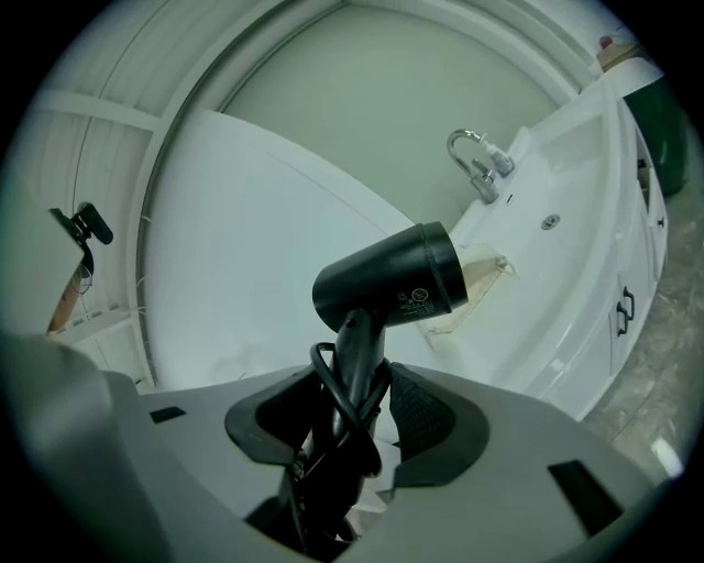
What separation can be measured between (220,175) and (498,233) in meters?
1.22

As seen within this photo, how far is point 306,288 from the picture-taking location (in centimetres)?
69.4

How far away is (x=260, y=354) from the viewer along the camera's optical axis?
840 mm

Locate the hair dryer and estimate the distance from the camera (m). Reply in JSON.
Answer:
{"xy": [391, 287], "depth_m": 0.109}

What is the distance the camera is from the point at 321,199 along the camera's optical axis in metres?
0.60

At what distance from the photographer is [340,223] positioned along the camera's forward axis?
2.004 feet

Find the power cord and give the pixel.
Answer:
[331, 386]

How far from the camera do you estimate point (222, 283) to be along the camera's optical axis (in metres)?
0.77

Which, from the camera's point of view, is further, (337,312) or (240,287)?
(240,287)

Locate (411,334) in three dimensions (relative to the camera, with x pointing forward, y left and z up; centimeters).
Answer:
(67.4, -25.3, -23.0)

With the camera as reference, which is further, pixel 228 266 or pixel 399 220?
pixel 228 266

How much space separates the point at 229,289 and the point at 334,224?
0.67 meters

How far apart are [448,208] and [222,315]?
1.32 metres

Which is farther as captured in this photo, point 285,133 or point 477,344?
point 285,133

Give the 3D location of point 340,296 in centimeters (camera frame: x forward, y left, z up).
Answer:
(12.1, 0.9, -1.1)

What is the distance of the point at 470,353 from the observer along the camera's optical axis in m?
0.23

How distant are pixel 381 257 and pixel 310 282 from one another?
60.5 cm

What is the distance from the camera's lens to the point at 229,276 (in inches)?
29.59

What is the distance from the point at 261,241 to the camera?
677 millimetres
